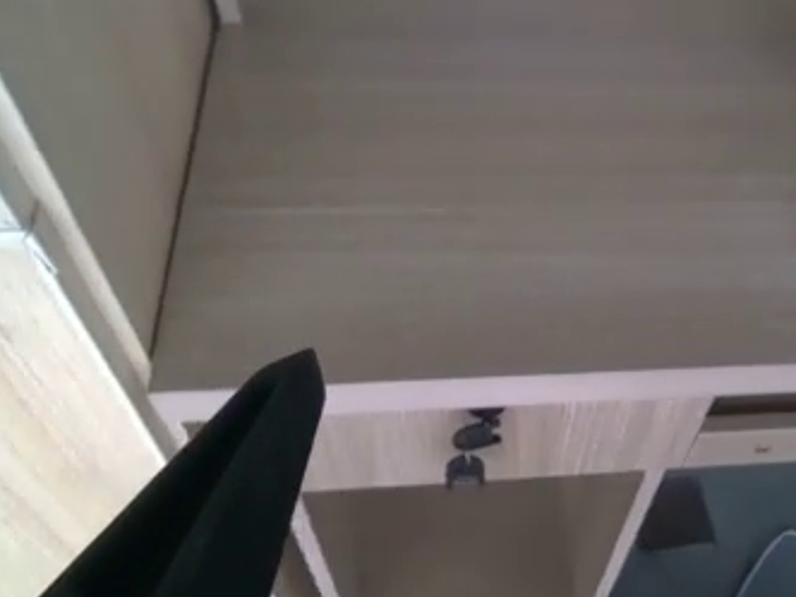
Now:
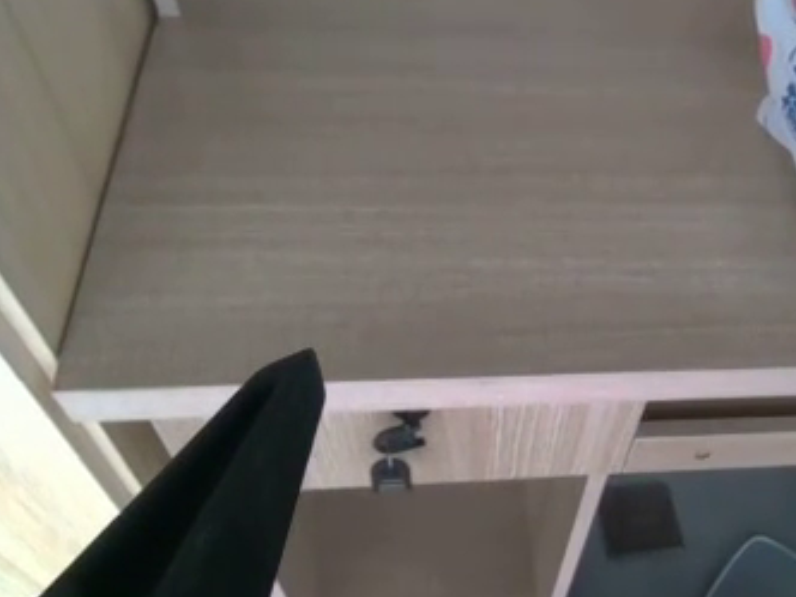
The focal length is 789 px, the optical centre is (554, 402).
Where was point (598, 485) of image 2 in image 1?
[654, 480]
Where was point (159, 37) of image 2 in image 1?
[221, 44]
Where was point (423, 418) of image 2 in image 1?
[499, 415]
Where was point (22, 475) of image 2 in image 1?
[108, 476]
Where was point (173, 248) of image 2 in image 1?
[253, 251]
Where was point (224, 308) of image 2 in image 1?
[307, 309]
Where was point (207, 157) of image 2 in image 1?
[278, 160]
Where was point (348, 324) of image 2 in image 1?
[423, 324]
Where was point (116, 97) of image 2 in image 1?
[188, 103]
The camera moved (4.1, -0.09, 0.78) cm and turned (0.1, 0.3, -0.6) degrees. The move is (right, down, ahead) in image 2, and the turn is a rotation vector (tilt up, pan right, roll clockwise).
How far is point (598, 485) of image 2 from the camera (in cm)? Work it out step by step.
Match in image 1: (654, 480)
Lens distortion: small
Corrected for the turn = (654, 480) rotated by (-0.1, -0.3, 0.6) degrees = (649, 482)
Shift in x = 649 - 598 = 51 px
Pixels from centre = 649 - 554 = 95 px
Depth = (focal length × move right - pixels from centre × move ahead) / shift = (789 × 4.1 - 95 × 0.78) / 51 = (3234.9 - 74.1) / 51 = 3160.8 / 51 = 62.0 cm
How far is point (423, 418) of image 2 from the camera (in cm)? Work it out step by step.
Match in image 1: (499, 415)
Lens distortion: small
Corrected for the turn = (499, 415) rotated by (-0.1, -0.3, 0.6) degrees = (495, 416)
Shift in x = 495 - 423 = 72 px
Pixels from centre = 495 - 554 = -59 px
Depth = (focal length × move right - pixels from centre × move ahead) / shift = (789 × 4.1 - (-59) × 0.78) / 72 = (3234.9 - (-46.02)) / 72 = 3280.92 / 72 = 45.6 cm
